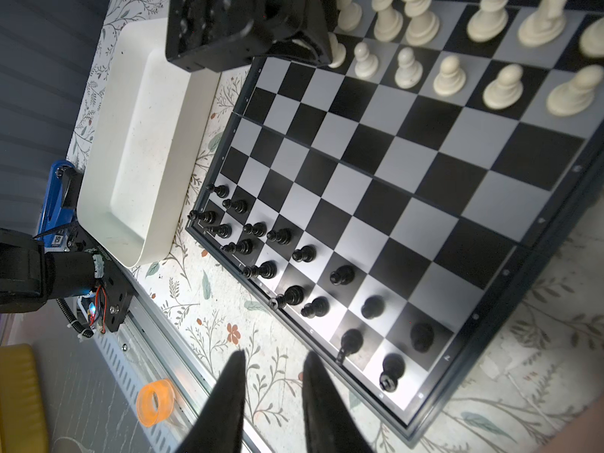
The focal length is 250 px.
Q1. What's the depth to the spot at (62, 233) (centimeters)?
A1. 41.4 centimetres

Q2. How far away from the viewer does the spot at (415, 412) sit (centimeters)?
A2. 16.2 centimetres

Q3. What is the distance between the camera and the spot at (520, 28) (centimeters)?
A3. 14.8 centimetres

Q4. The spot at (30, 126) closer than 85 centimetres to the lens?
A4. yes

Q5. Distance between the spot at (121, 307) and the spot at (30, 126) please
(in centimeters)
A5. 42.8 centimetres

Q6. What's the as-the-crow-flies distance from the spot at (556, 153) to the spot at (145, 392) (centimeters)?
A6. 39.4 centimetres

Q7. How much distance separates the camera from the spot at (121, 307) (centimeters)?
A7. 32.6 centimetres

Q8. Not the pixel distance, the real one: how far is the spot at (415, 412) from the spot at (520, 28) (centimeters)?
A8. 21.0 centimetres

